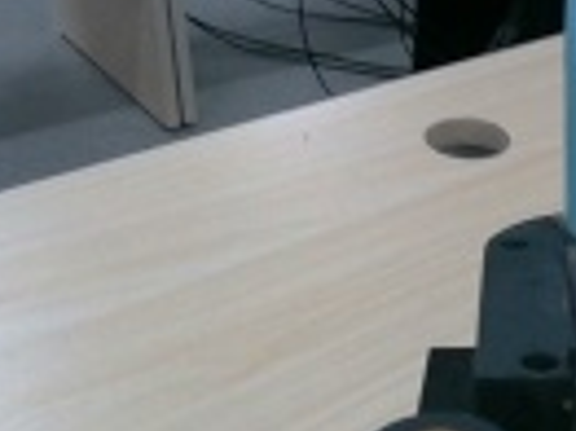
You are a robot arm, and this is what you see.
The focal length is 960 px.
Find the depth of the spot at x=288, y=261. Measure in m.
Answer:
Close to 0.441 m.
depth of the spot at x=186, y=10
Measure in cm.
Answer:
Estimated at 178.6 cm.
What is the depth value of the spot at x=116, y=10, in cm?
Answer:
I'd say 174.5 cm.
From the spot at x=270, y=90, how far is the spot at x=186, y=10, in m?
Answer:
Straight line: 0.195 m.
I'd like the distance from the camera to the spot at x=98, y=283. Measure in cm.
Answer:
Roughly 43.4 cm from the viewpoint.
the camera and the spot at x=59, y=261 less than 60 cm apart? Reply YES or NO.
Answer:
YES
